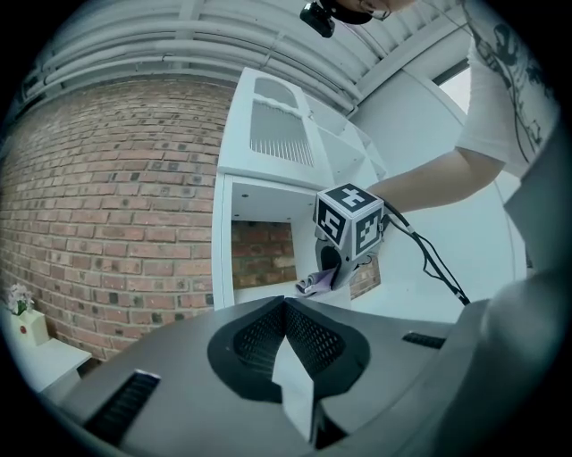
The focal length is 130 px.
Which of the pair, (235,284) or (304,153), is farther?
(235,284)

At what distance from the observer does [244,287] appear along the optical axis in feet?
1.57

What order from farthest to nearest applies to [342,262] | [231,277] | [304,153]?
[304,153] → [342,262] → [231,277]

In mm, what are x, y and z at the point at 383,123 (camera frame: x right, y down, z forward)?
(960, -1036, 956)

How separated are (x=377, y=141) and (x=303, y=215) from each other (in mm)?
1310

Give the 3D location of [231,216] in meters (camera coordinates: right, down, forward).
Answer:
(-0.171, -0.037, 0.406)

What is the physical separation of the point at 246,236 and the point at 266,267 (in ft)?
0.51

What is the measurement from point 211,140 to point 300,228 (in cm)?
62.5

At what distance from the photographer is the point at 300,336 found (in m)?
0.08

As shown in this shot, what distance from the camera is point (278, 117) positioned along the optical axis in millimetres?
354

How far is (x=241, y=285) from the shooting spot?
1.569ft

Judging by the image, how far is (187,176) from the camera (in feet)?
1.55

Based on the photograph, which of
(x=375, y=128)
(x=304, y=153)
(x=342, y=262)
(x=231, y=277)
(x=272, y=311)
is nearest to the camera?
(x=272, y=311)

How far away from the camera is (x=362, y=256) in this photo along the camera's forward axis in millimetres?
194

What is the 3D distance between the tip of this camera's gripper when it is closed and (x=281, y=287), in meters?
0.34

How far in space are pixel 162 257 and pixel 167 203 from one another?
205 mm

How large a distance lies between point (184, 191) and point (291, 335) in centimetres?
59.7

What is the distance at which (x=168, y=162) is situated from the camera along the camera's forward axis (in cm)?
43.9

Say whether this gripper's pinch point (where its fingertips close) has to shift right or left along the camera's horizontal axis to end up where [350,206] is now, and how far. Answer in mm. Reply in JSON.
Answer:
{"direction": "right", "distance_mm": 67}

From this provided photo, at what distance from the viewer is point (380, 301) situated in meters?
0.65

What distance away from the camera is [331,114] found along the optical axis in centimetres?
65.8

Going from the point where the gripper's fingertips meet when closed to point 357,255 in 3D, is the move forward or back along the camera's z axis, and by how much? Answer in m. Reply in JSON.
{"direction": "forward", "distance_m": 0.057}

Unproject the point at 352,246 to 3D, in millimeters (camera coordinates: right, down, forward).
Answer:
(81, 23, 156)

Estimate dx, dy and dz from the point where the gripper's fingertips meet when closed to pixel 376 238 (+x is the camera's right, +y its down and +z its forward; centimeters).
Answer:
(12.1, -3.8, 6.2)

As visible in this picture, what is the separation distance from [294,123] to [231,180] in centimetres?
32.0

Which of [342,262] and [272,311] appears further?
[342,262]

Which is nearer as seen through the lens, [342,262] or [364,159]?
[342,262]
